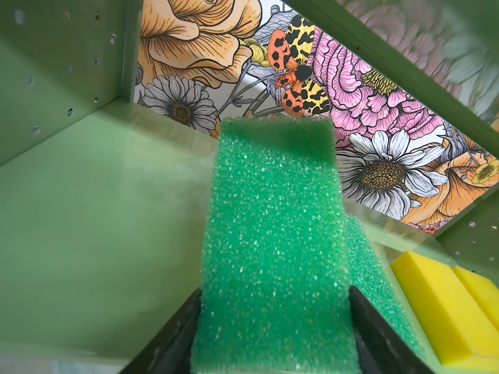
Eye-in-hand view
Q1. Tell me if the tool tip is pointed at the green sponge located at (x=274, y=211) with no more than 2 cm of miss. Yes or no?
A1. No

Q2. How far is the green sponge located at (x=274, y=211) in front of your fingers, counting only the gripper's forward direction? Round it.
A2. About 2 cm

